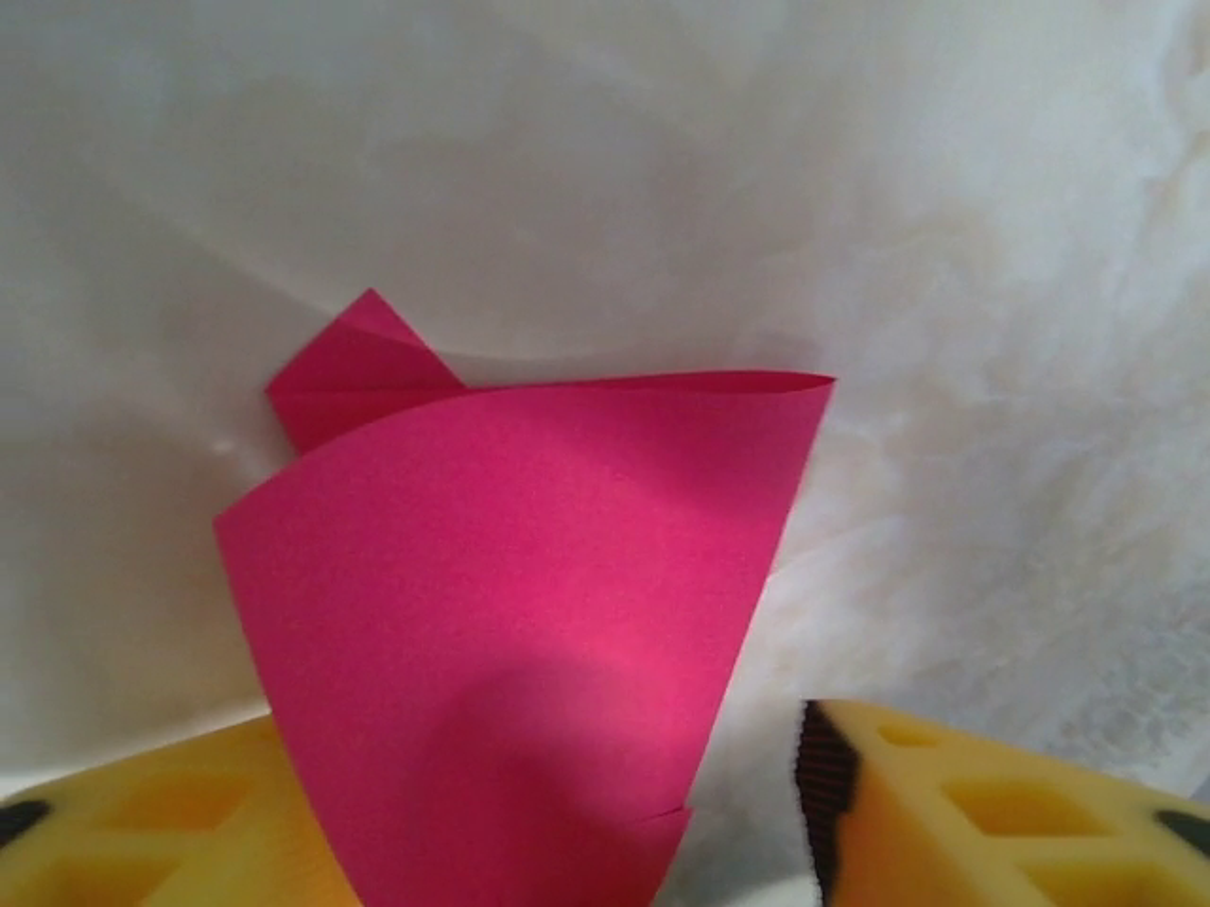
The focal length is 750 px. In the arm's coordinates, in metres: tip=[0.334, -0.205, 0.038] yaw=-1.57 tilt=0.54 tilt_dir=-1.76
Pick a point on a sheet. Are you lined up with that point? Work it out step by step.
Sheet: at (530, 605)
Going straight down, the gripper lands at: (555, 669)
Error right in the image ≈ -0.004 m
Error up in the image ≈ 0.014 m
Image right, in the arm's axes = (cos(yaw), sin(yaw)) = (cos(-1.57), sin(-1.57)) = (0.001, -1.000)
Image up, in the arm's axes = (-sin(yaw), cos(yaw)) = (1.000, 0.001)
Move = error right × image right + error up × image up = -0.004 × (0.001, -1.000) + 0.014 × (1.000, 0.001) = (0.014, 0.004) m
Goal = tip + move = (0.334, -0.205) + (0.014, 0.004) = (0.348, -0.201) m
Distance to move = √(0.014² + 0.004²) = 0.015 m
Lined up (within 0.02 m)? 0.015 < 0.02, so yes
